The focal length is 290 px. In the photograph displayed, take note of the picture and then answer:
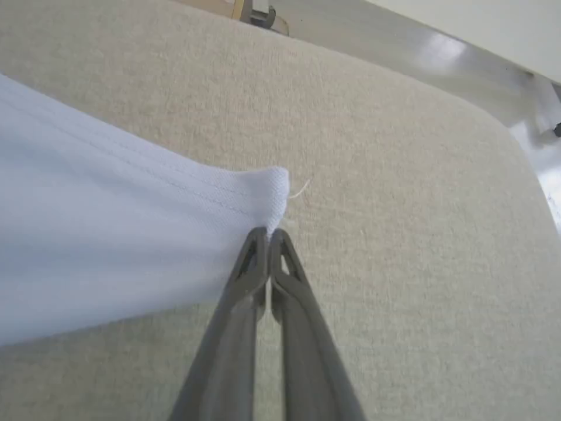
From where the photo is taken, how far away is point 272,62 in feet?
0.813

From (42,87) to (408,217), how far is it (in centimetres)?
26.3

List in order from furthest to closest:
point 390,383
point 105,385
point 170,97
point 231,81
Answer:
point 231,81 > point 170,97 > point 390,383 > point 105,385

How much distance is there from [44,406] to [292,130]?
211mm

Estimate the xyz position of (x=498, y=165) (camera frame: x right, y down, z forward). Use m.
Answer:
(0.226, -0.046, 0.311)

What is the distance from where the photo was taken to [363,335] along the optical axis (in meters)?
0.172

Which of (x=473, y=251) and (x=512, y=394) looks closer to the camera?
(x=512, y=394)

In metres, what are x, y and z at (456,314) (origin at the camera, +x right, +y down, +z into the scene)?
(0.122, 0.073, 0.208)

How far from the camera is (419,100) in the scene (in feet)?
0.999

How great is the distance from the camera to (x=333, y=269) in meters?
0.182

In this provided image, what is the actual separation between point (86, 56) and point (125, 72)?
28mm

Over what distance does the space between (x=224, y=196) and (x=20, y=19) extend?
0.197 meters

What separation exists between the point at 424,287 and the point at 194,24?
27.4 centimetres

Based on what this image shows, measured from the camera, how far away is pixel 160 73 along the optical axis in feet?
0.649

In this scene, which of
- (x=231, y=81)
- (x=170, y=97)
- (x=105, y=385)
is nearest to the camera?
(x=105, y=385)

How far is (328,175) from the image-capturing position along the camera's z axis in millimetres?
213

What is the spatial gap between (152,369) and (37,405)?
48mm

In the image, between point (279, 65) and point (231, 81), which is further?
point (279, 65)

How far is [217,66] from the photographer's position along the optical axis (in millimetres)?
222

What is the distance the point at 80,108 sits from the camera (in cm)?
16.2

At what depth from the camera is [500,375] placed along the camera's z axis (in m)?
0.204

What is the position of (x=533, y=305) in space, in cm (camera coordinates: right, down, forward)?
(20.8, 7.8, 24.6)
